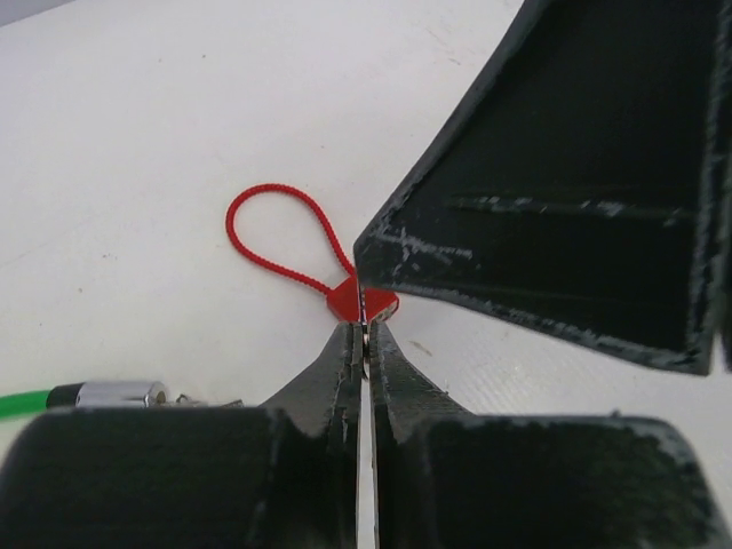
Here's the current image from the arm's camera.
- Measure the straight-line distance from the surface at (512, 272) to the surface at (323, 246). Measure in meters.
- Around 0.220 meters.
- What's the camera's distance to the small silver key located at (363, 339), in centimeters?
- Around 12.4 centimeters.
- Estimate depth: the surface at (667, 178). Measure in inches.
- Around 2.7 inches.
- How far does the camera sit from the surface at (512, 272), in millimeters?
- Around 92 millimeters.
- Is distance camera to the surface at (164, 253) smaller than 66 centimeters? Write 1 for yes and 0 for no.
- 1
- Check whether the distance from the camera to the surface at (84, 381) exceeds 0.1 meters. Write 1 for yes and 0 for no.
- 1
